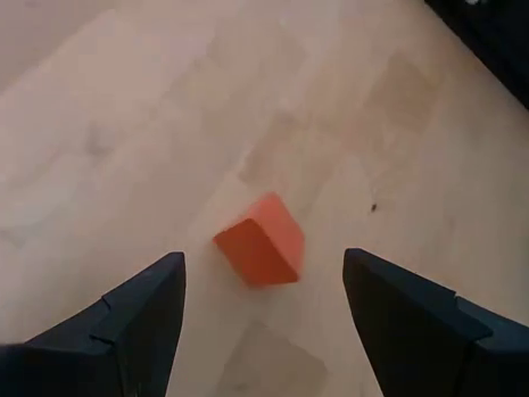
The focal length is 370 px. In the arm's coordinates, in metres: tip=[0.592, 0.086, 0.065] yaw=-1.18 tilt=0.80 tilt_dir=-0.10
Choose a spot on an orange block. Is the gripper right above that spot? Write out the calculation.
Orange block: pixel (261, 244)
Where the gripper would land: (195, 292)
Offset right in the image ≈ 0.015 m
Offset up in the image ≈ 0.016 m
Image right, in the arm's axes = (cos(yaw), sin(yaw)) = (cos(-1.18), sin(-1.18)) = (0.381, -0.925)
Image up, in the arm's axes = (-sin(yaw), cos(yaw)) = (0.925, 0.381)
Move = offset right × image right + offset up × image up = 0.015 × (0.381, -0.925) + 0.016 × (0.925, 0.381) = (0.021, -0.008) m
Goal = tip + move = (0.592, 0.086) + (0.021, -0.008) = (0.613, 0.078) m
Distance to move = √(0.021² + (-0.008)²) = 0.022 m
Lined up (within 0.02 m)? 0.022 ≥ 0.02, so no
